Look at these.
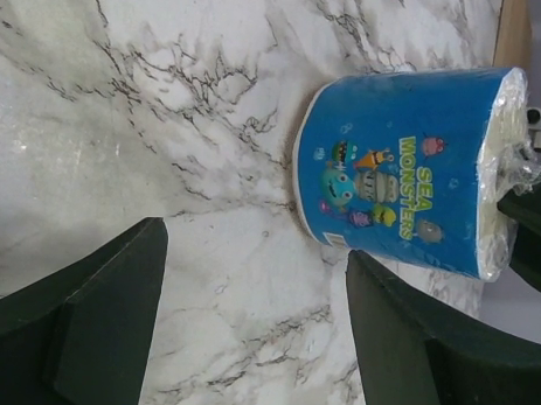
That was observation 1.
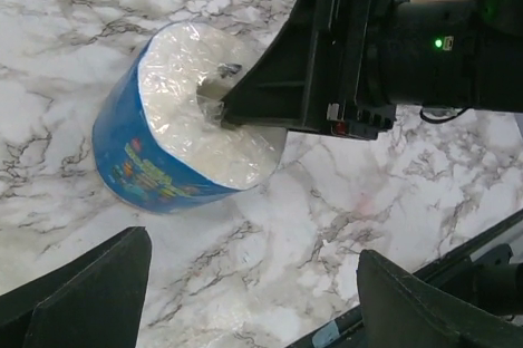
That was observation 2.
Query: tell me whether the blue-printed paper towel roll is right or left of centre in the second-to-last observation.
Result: right
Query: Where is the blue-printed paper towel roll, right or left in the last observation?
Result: left
